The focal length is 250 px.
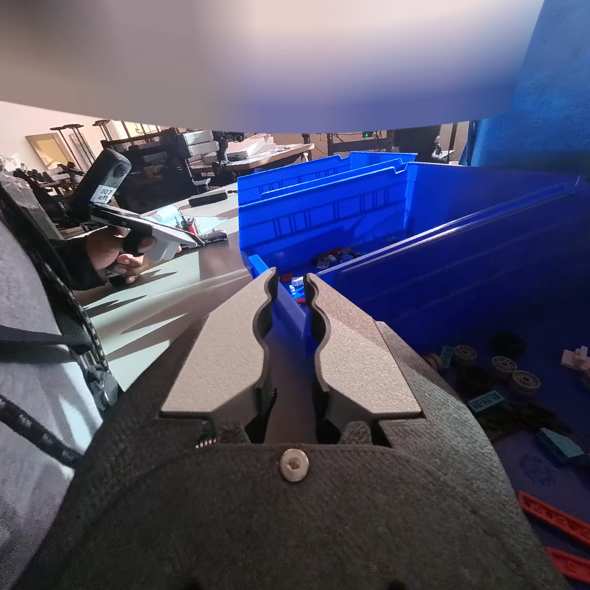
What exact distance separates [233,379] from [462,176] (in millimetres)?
376

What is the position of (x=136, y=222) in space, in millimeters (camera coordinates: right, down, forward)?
(-232, -106, 361)

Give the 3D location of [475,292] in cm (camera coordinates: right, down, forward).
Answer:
(15.3, -0.2, 20.9)

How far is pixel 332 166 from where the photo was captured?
0.580 meters

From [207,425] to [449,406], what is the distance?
0.209 ft

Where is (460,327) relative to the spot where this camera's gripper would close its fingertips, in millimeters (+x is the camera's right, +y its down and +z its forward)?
(153, 45, 73)

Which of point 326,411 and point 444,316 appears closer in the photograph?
point 326,411

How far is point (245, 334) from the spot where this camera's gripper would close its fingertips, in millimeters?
73

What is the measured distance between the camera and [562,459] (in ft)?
0.452

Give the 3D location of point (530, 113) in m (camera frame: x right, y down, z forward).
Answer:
(0.238, -0.184, 0.251)

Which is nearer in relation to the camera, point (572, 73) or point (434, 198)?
point (572, 73)

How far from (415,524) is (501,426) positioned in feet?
0.538

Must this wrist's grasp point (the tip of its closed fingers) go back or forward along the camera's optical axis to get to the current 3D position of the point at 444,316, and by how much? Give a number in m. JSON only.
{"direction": "forward", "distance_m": 0.058}

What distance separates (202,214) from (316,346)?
675 mm

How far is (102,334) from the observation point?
1.027 feet

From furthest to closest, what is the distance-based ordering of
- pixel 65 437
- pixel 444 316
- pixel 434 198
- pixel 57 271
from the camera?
pixel 434 198 → pixel 57 271 → pixel 444 316 → pixel 65 437

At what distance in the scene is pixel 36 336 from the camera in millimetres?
156

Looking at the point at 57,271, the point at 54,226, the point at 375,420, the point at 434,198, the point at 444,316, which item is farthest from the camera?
the point at 54,226

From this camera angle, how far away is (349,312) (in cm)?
10.0

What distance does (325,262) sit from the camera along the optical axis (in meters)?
0.363

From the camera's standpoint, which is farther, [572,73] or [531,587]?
[572,73]

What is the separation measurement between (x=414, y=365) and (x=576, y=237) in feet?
0.848

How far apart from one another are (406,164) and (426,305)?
0.328 metres

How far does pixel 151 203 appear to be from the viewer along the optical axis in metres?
1.609

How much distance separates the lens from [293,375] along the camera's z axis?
0.720 ft

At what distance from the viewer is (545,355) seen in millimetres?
195

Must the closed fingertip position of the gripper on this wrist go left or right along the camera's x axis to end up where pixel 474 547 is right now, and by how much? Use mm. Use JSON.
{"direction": "right", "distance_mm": 31}
